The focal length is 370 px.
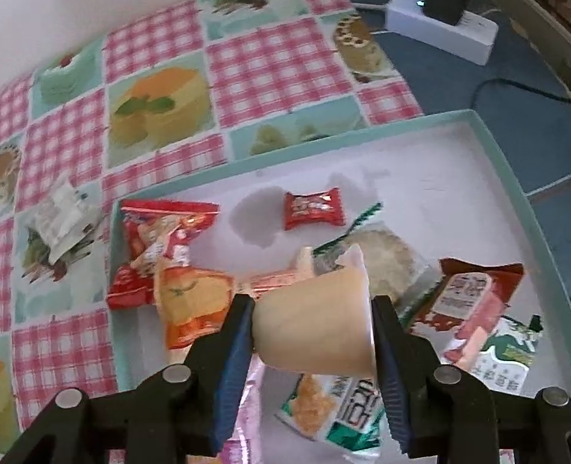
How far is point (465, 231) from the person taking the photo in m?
0.245

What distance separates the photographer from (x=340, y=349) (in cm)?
9.7

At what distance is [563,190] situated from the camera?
9.62 inches

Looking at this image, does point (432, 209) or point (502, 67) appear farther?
point (502, 67)

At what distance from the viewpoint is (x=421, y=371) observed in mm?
76

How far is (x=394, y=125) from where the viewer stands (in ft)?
0.844

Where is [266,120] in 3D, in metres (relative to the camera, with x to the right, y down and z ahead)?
(-0.017, -0.096, 0.309)

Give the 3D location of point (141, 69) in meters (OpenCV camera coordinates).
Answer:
(-0.163, -0.176, 0.359)

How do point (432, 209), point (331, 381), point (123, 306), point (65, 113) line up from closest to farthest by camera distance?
point (331, 381), point (123, 306), point (432, 209), point (65, 113)

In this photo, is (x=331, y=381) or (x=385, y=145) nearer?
(x=331, y=381)

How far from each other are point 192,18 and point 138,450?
43.4 centimetres

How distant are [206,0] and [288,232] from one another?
0.317 meters

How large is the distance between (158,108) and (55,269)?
0.184 metres

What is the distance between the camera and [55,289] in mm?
279

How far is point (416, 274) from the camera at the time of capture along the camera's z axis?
0.215 m

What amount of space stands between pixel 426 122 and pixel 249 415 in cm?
23.7

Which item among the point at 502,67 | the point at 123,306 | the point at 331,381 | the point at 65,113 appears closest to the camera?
the point at 331,381

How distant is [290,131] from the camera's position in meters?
0.301

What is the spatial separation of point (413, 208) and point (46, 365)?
326 mm

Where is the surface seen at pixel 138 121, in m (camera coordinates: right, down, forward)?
(-0.148, -0.106, 0.335)

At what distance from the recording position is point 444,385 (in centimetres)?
7.0

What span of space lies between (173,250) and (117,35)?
0.326 m

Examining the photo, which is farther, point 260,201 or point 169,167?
point 169,167
